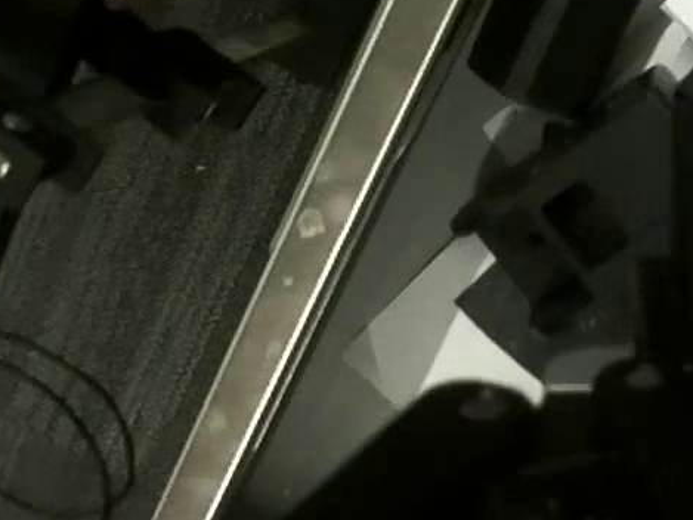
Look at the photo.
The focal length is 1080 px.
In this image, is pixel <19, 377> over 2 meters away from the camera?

no

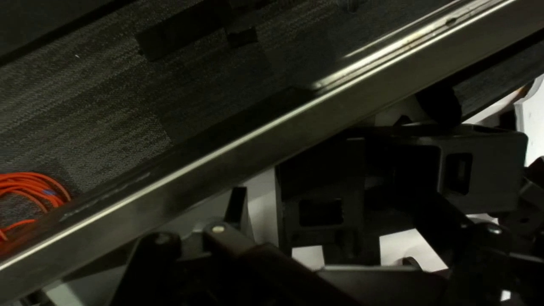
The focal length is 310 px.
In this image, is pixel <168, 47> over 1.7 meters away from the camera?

no

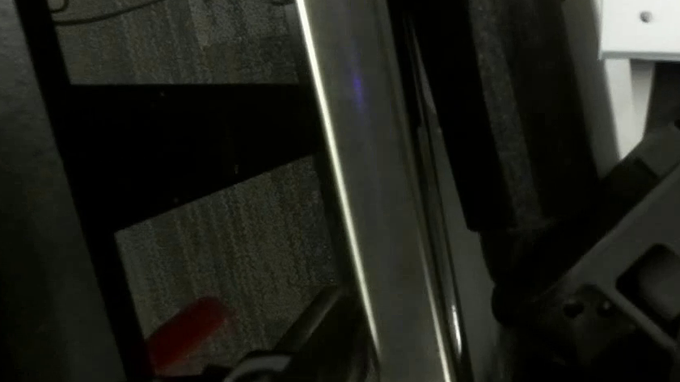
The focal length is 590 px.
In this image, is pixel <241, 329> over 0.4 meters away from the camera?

yes

